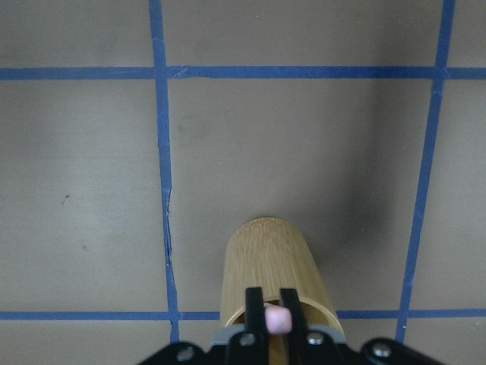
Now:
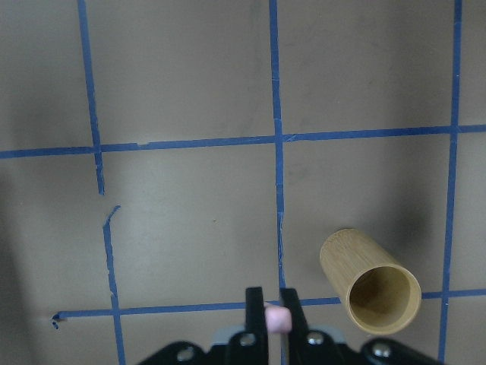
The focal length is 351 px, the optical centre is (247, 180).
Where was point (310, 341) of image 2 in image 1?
on the gripper
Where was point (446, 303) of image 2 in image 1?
[404, 326]
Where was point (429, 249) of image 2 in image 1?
[386, 252]
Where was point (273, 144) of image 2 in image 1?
[152, 82]
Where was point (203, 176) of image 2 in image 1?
[43, 126]
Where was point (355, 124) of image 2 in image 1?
[282, 55]
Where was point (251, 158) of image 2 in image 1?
[118, 102]
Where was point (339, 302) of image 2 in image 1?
hidden
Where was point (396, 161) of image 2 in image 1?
[345, 119]
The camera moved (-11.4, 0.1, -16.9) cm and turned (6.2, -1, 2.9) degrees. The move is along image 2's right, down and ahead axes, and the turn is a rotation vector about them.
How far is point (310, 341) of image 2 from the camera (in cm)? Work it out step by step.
Match in image 1: it moves with the camera, so can't triangulate
Depth by eye ≈ 11.1 cm
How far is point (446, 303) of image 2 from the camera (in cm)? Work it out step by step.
Match in image 1: (404, 326)
Lens distortion: small
Corrected for the turn = (404, 326) rotated by (-6.2, 1, -2.9) degrees = (429, 365)
Disparity in y = 365 - 303 = 62 px
Pixels from centre = 365 - 180 = 185 px
Depth = (focal length * move down - pixels from centre * move ahead) / disparity = (351 * 0.1 - 185 * (-16.9)) / 62 = (35.1 - (-3126.5)) / 62 = 3161.6 / 62 = 51.0 cm
